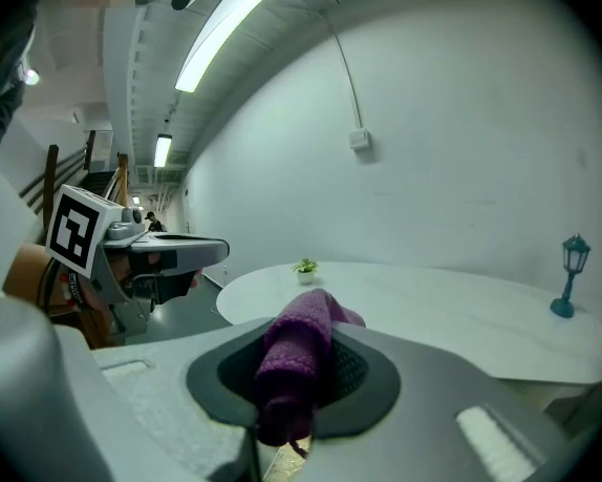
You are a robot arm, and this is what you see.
How far is the spot at (224,270) from where the picture was taken in centimetres? Roughly is fine. Return JSON.
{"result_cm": 191}
State how much farther from the camera the spot at (283,131) is than the cloth at (297,367). I need it in centimetres. Roughly is fine. Return JSON.
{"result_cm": 88}
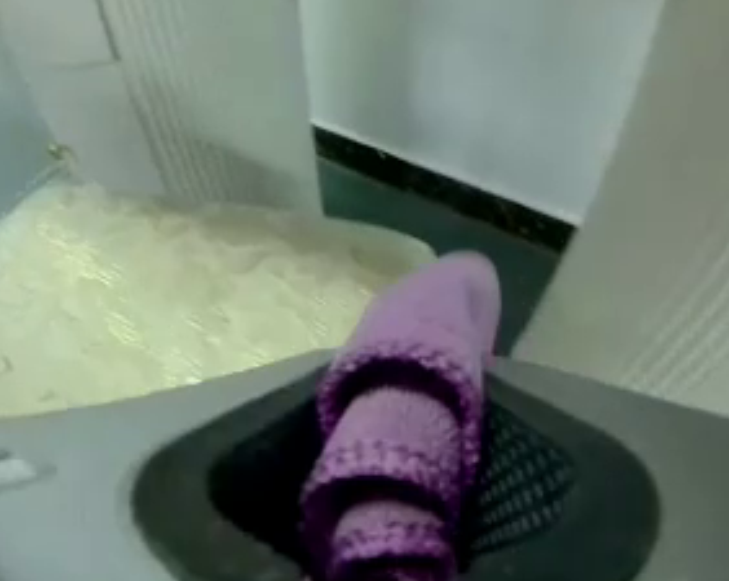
How far is the purple cloth at (399,450) from where the picture was taken in centimetres? Roughly is fine. Return JSON.
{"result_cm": 8}
State how much farther from the camera the spot at (303,282) is than the spot at (417,432). I need it in centimetres. Roughly is fine. Return JSON.
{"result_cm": 14}
